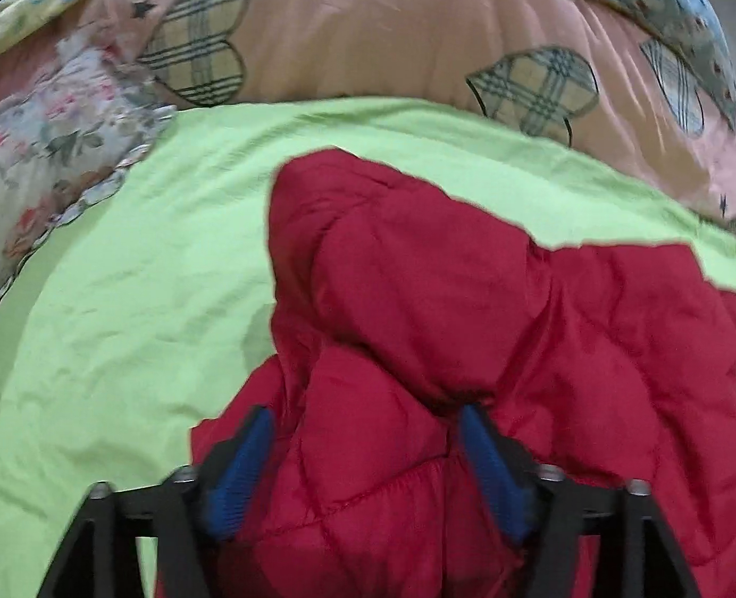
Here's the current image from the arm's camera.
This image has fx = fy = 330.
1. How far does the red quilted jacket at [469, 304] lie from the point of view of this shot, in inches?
about 5.0 inches
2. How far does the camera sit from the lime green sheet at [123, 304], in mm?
about 252 millimeters
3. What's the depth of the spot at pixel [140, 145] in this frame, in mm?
about 386 millimeters
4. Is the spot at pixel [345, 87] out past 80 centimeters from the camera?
no
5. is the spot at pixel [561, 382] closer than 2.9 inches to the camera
no
